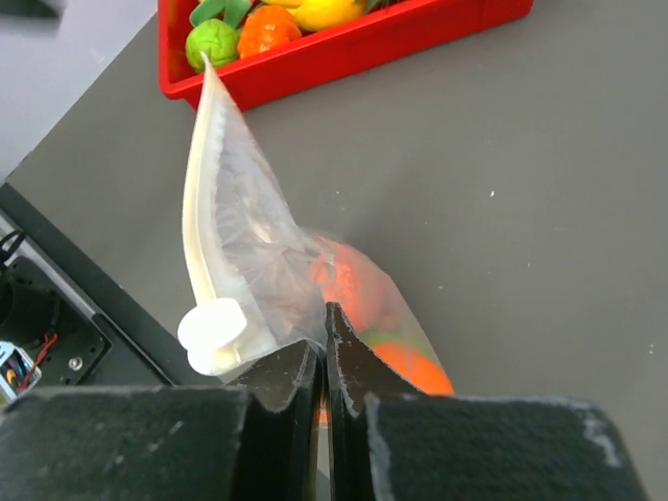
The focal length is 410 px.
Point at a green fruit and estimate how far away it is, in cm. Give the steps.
Position in the image: (214, 39)
Opposite edges: (186, 52), (238, 35)
Apparent span = sqrt((238 - 186)^2 + (52 - 35)^2) = 55 px
Real span: about 6.7 cm
Depth = focal length * real span / apparent span = 410 * 6.7 / 55 = 49.9 cm
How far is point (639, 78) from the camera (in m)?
0.398
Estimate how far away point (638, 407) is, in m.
0.309
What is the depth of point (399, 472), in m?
0.035
